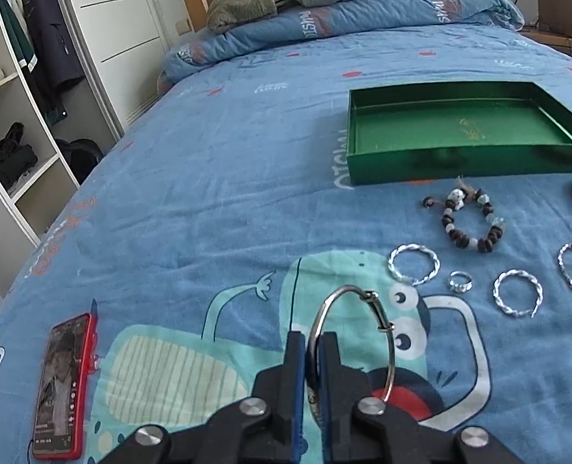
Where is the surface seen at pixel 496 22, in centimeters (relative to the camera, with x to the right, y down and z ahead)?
(86.2, -92.0, 101.3)

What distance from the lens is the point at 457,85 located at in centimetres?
42.0

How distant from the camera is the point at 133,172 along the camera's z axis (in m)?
0.567

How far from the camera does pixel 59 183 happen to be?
1.114 m

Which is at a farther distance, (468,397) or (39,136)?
(39,136)

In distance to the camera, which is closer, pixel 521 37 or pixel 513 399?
pixel 513 399

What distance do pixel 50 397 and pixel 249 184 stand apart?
1.061 feet

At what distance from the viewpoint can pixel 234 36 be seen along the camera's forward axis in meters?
1.199

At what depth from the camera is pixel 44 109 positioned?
98.9 cm

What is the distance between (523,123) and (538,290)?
0.928ft

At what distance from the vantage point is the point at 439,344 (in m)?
0.192

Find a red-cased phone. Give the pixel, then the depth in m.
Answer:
(63, 387), 0.248 m

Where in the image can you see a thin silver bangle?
[386, 321]

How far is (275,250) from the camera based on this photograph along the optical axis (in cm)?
29.4

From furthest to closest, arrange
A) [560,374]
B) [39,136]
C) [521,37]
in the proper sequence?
[39,136]
[521,37]
[560,374]

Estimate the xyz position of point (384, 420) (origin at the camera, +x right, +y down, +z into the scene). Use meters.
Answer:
(0.022, 0.043, 0.065)

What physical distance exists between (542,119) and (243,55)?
120.6 centimetres

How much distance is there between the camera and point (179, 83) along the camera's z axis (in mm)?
1226

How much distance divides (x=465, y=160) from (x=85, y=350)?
413 mm
